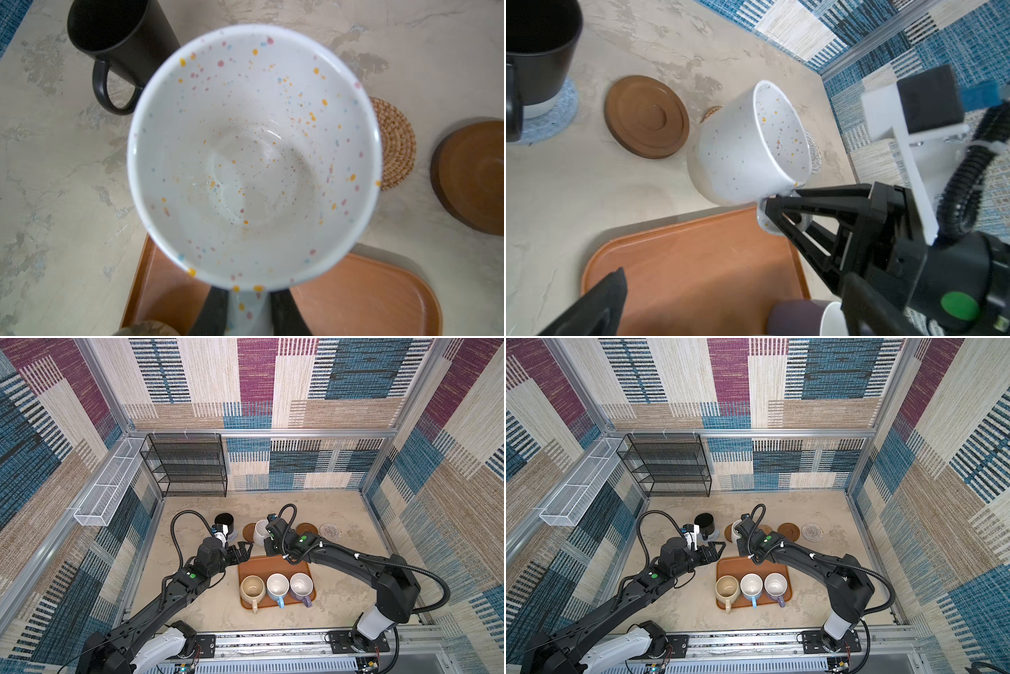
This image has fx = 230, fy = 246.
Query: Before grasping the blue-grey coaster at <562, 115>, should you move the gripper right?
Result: No.
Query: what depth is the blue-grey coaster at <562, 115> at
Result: 23.7 cm.
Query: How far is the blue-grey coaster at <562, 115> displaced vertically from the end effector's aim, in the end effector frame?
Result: Up: 1.7 cm.
